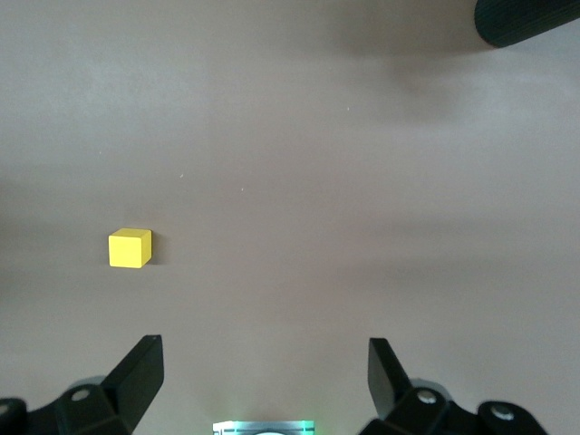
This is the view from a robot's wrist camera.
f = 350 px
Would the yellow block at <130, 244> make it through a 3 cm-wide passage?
No.
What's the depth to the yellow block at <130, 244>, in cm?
53.6
